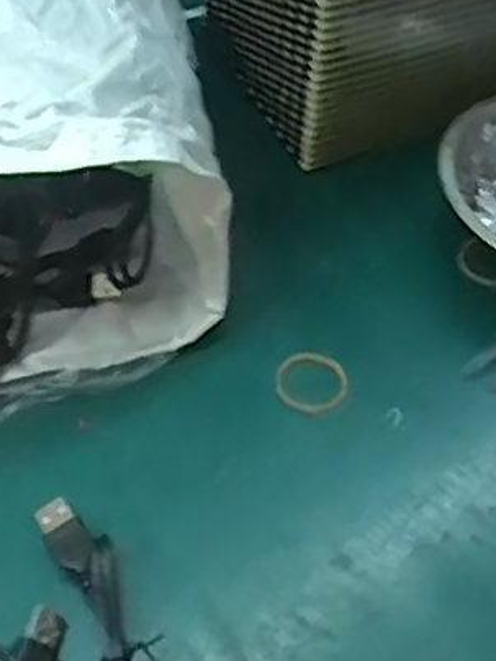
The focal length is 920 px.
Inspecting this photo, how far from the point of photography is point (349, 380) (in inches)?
15.95

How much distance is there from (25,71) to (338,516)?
0.206 m

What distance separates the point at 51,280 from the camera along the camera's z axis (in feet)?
1.425

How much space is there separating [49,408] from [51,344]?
1.10 inches

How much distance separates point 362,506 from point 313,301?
0.108 meters

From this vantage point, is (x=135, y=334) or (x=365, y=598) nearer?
(x=365, y=598)

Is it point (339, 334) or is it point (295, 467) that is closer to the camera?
point (295, 467)

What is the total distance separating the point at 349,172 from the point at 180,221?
14.4 cm

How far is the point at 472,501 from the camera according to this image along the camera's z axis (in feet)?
1.215

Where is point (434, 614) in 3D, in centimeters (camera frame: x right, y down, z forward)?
(6.8, 10.3, 34.3)

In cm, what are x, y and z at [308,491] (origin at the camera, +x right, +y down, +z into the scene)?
(2.4, 6.4, 37.3)

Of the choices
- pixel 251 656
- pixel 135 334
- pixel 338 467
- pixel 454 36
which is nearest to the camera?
pixel 251 656

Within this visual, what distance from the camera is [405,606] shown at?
346 mm

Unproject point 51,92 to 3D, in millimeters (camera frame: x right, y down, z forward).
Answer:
(-70, -85, 327)

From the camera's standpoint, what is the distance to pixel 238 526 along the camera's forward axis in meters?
0.366

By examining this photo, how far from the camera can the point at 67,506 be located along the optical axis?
365mm

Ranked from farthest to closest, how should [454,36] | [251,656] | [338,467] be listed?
[454,36] > [338,467] > [251,656]

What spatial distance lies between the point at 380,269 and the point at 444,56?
13.1 centimetres

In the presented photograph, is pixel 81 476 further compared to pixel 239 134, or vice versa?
pixel 239 134

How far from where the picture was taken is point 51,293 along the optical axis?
431mm

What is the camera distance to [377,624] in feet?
1.130

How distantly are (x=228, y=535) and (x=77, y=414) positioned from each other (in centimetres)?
8.4

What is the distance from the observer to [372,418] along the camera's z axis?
1.288 ft
